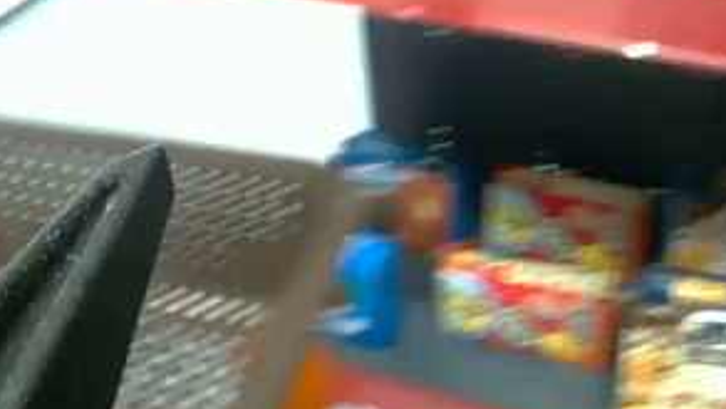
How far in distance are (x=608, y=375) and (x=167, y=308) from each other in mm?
415

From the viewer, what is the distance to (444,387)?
69.9cm

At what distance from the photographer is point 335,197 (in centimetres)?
37.4

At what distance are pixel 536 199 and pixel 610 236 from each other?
0.073 meters

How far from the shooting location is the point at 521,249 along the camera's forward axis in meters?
0.766

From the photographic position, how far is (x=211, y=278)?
0.411 m

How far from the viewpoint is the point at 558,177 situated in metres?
0.721

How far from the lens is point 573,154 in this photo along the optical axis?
2.494 ft

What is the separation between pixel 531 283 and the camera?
0.667m

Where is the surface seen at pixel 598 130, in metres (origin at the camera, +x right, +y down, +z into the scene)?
(0.215, -0.067, 0.740)

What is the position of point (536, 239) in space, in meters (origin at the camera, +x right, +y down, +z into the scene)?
(0.162, 0.032, 0.755)

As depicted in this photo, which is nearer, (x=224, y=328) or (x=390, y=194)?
(x=224, y=328)

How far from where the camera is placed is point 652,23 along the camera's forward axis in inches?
16.40

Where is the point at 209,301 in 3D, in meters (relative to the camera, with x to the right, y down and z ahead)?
(-0.074, 0.048, 0.414)

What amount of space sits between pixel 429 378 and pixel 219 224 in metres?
0.364

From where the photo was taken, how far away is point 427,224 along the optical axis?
2.558 feet

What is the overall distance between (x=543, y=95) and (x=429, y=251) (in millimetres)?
182

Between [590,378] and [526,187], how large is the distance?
0.575 feet

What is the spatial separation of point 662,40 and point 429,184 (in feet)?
1.158
